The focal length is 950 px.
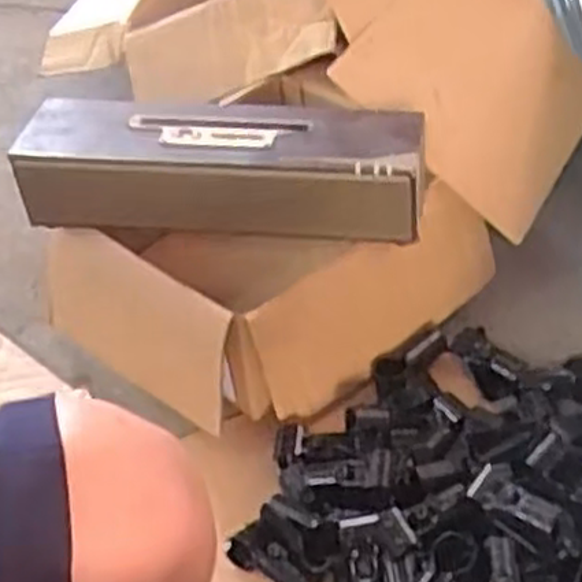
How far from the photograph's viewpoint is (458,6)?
3.746 feet

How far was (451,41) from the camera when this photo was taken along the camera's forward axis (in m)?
1.14

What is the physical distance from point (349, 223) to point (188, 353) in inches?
7.74

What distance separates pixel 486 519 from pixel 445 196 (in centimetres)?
34.2

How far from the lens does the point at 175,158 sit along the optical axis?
892 mm

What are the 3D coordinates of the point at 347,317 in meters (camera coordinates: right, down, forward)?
(0.053, 0.024, 0.905)

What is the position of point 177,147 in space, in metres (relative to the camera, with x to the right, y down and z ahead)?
(-0.106, -0.135, 0.897)

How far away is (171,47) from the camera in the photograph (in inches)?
49.52

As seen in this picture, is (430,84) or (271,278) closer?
(271,278)

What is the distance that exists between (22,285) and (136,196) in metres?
0.26

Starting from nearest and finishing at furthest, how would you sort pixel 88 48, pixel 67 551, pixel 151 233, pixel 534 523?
pixel 67 551 < pixel 534 523 < pixel 151 233 < pixel 88 48

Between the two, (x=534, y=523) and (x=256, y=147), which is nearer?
(x=534, y=523)

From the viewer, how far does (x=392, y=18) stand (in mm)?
1068

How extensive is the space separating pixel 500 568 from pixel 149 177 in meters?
0.46

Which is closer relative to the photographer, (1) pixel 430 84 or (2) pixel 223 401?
(2) pixel 223 401

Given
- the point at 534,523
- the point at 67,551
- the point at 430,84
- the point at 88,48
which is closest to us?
the point at 67,551

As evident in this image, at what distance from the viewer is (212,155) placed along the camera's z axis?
0.89m

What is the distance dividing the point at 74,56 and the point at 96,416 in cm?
105.0

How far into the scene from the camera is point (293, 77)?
1.11 meters

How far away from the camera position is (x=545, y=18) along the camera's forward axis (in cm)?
121.7

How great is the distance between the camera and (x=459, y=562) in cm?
72.0

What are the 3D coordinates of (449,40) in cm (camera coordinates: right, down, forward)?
(19.4, -30.8, 113.9)

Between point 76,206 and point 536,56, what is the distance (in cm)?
62.5
